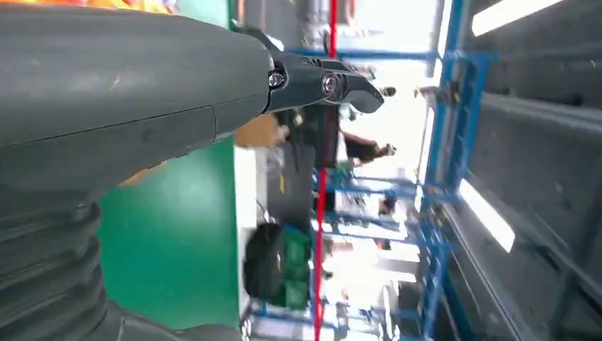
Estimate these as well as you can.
**Question:** Between the spot at (290,123) and the spot at (292,261), how far is it, in m?
**Answer:** 2.43 m

**Question:** Is the gap between the camera and the spot at (290,123) smaller than 0.5 m? Yes or no?
**Answer:** no

**Question:** Along the viewing direction, how far away is the spot at (292,261), in m?
**Answer:** 3.06 m

